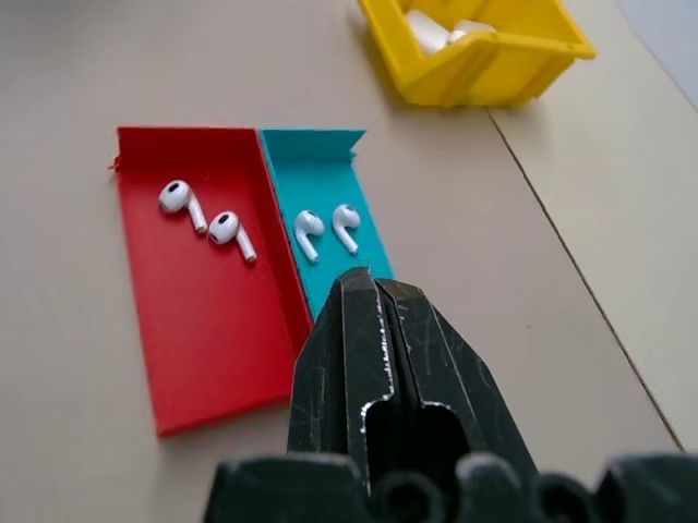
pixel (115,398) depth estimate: 19 centimetres
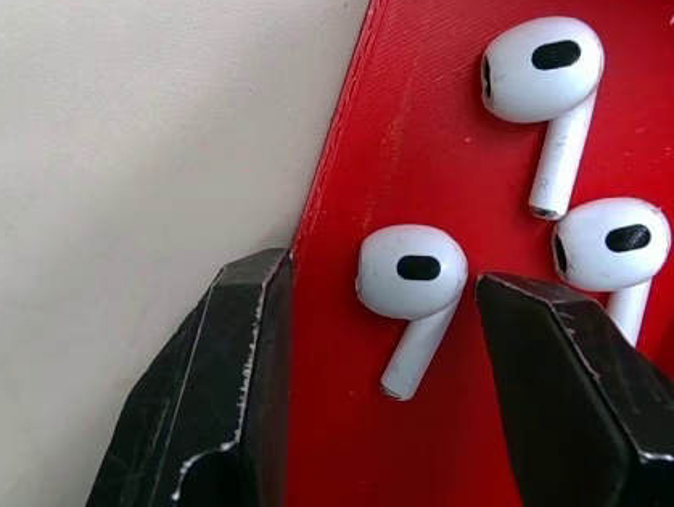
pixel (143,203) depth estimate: 10 centimetres
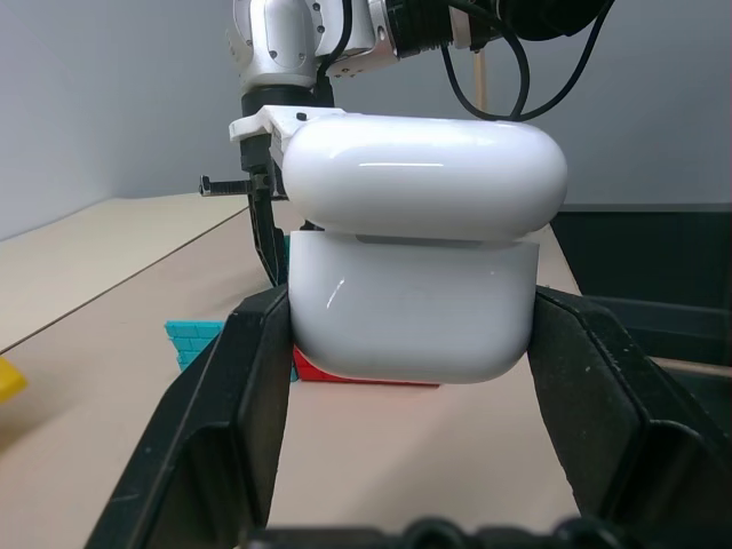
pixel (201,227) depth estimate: 57 centimetres
